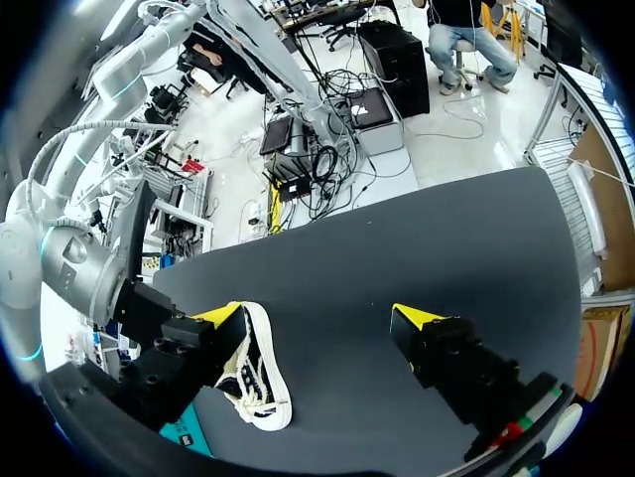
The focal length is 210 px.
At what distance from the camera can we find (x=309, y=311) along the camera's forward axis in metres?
0.319

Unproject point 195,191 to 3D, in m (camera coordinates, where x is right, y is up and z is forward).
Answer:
(-1.164, 0.398, 1.707)

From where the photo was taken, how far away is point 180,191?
1.558 meters

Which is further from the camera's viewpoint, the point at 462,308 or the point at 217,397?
the point at 217,397

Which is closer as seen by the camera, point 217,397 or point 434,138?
point 217,397

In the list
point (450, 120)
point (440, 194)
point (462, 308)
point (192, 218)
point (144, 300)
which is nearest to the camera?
point (144, 300)

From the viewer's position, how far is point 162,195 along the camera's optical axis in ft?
5.097

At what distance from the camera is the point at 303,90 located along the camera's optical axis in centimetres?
81.1

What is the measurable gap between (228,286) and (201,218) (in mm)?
1627

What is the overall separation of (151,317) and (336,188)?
104.4 cm

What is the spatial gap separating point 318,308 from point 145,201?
4.667ft

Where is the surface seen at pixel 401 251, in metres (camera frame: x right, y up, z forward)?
(0.117, -0.026, 0.283)

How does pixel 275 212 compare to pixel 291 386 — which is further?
pixel 275 212

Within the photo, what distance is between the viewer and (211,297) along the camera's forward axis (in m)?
0.424

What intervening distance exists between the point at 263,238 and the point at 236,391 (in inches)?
11.08

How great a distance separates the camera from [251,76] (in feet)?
5.272

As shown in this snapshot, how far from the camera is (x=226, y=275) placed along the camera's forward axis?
1.374 ft

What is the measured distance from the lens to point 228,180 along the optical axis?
180.7 cm

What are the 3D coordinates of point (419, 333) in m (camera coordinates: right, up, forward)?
(0.043, -0.043, 0.076)

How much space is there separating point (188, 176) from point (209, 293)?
1.733m

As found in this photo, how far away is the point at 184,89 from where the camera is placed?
3783mm

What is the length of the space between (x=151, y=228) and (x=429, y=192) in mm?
2490

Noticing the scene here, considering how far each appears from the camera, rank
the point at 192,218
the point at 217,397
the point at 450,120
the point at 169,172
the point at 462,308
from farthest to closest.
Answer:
the point at 169,172
the point at 192,218
the point at 450,120
the point at 217,397
the point at 462,308
